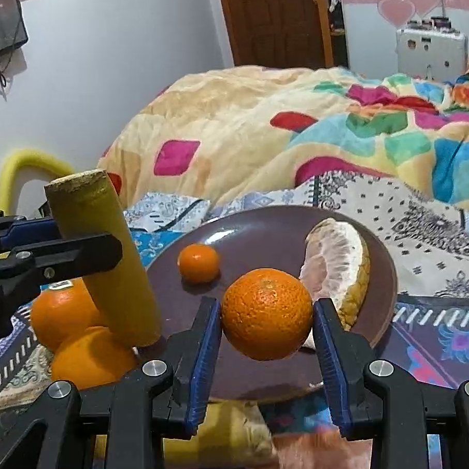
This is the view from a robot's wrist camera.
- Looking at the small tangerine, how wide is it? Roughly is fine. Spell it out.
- three centimetres
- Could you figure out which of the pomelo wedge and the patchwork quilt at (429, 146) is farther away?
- the patchwork quilt
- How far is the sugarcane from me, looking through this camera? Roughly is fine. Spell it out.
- sixteen centimetres
